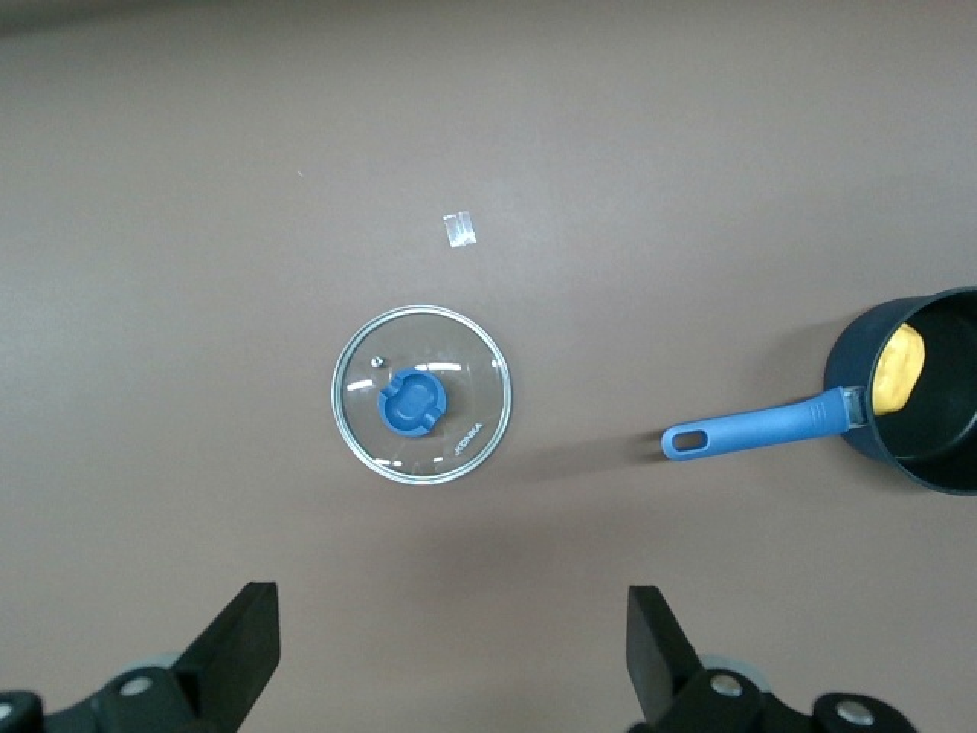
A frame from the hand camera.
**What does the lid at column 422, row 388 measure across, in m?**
I'd say 0.170 metres.

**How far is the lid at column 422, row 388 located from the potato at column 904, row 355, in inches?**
Estimated: 16.4 inches.

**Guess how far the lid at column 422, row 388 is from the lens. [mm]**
Estimated at 529 millimetres.

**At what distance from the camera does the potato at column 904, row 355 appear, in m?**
Roughly 0.500 metres from the viewpoint.

